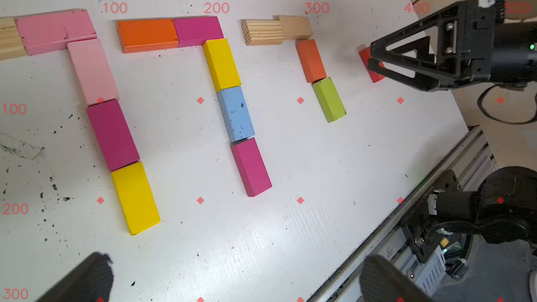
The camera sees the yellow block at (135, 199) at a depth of 242 mm.
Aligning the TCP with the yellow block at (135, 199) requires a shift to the left.
